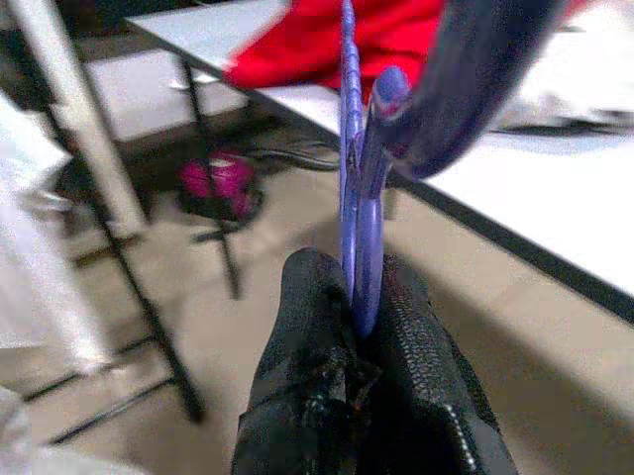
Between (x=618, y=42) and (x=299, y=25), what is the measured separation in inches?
10.13

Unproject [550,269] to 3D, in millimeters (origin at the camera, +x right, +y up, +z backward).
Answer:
(127, -20, -216)

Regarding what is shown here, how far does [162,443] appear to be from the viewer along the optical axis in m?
0.813

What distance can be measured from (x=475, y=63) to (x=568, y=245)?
0.683ft

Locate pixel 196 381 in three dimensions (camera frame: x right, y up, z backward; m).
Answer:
(-0.272, -0.341, -0.916)

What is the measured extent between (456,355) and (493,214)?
0.193 m

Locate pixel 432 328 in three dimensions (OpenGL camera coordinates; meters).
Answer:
(0.019, -0.015, -0.065)

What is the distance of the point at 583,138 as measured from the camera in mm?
291

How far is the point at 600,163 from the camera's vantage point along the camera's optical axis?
10.44 inches

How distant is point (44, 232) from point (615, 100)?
64.3 cm

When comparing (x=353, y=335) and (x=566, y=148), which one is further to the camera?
(x=566, y=148)

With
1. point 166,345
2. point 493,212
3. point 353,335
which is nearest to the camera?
point 353,335

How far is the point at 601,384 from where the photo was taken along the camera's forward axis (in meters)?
0.813

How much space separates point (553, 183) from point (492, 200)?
0.044m

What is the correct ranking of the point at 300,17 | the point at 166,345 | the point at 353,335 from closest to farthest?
1. the point at 353,335
2. the point at 300,17
3. the point at 166,345

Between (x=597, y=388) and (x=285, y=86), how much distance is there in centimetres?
86.3

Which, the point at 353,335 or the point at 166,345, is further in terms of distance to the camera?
the point at 166,345

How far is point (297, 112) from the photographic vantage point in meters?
0.342

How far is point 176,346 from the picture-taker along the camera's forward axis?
3.267ft

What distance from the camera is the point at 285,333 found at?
0.064 m

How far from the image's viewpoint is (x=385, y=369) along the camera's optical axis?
0.061 meters

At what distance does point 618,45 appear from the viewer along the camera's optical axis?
29.8 cm
